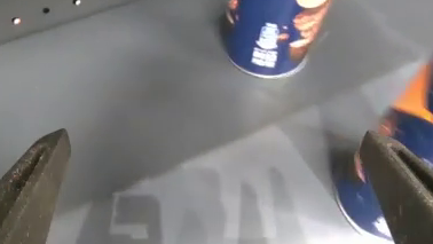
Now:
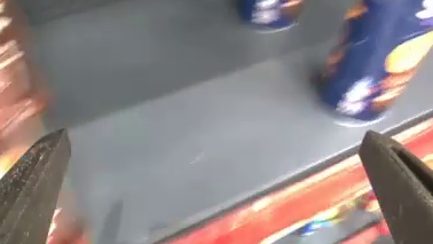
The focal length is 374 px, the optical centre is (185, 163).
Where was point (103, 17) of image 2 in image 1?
[29, 58]
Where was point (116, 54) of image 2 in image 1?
[42, 123]
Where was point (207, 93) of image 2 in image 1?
[174, 191]
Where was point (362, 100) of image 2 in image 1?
hidden
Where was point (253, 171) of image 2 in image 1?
out of view
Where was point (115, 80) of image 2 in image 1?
hidden
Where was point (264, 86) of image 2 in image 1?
[259, 176]
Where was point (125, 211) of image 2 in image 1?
out of view
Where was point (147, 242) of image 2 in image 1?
out of view
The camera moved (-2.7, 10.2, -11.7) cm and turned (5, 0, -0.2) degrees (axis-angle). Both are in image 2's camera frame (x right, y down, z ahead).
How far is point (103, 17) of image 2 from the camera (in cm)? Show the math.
In image 1: (29, 58)
Lens distortion: small
With the camera's turn undone = (29, 58) rotated by (-5, 0, 0.2) degrees = (32, 92)
Shift in y = 92 - 17 = 75 px
Pixels from centre = 92 - 163 = -71 px
Depth = (focal length * move down - pixels from centre * move ahead) / shift = (374 * 10.2 - (-71) * (-11.7)) / 75 = (3814.8 - 830.7) / 75 = 2984.1 / 75 = 39.8 cm
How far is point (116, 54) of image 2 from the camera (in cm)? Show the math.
In image 1: (42, 123)
Lens distortion: small
With the camera's turn undone = (42, 123) rotated by (-5, 0, 0.2) degrees = (43, 155)
Shift in y = 155 - 54 = 101 px
Pixels from centre = 155 - 163 = -8 px
Depth = (focal length * move down - pixels from centre * move ahead) / shift = (374 * 10.2 - (-8) * (-11.7)) / 101 = (3814.8 - 93.6) / 101 = 3721.2 / 101 = 36.8 cm
